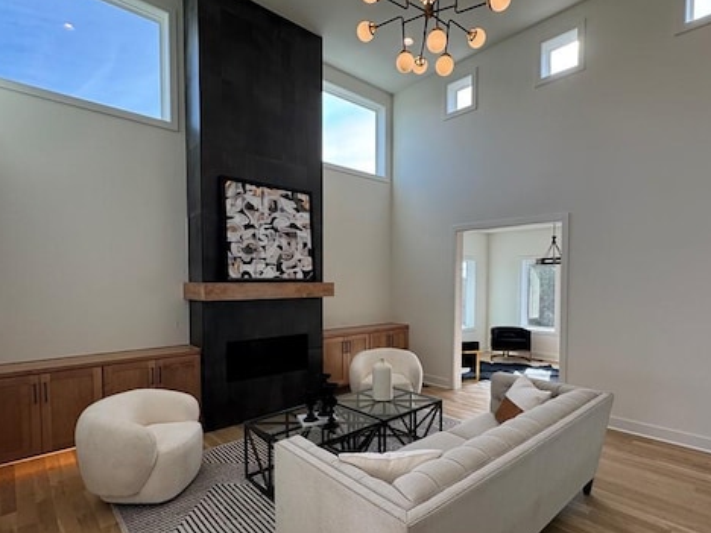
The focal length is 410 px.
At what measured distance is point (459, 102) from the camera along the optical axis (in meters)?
5.99

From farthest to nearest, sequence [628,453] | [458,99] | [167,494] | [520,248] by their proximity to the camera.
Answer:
1. [520,248]
2. [458,99]
3. [628,453]
4. [167,494]

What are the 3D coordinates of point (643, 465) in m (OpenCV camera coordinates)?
(2.45, 1.69, 3.19)

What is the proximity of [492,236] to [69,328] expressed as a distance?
7.79 m

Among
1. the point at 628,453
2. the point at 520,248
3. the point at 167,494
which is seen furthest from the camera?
the point at 520,248

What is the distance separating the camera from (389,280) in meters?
6.84

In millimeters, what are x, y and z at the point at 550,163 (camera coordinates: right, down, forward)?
(2312, -1195, 4753)

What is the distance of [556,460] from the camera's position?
2069 millimetres

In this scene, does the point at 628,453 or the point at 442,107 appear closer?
the point at 628,453

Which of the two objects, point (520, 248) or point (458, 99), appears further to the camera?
point (520, 248)

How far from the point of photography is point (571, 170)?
4560mm

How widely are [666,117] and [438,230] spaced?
2945 millimetres

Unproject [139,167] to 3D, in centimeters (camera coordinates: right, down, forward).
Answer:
(-225, -101, 453)

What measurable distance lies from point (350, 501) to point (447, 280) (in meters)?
4.70

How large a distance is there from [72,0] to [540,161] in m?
5.14

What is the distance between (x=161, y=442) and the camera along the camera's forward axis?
287 centimetres

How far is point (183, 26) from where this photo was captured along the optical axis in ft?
16.0

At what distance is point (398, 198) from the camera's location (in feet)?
22.2

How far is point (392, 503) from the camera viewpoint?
135 cm

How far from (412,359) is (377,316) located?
6.09ft

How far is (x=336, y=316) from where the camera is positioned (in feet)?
20.3

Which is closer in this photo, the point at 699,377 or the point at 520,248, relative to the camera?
the point at 699,377

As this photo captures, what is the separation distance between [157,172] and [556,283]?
735 cm
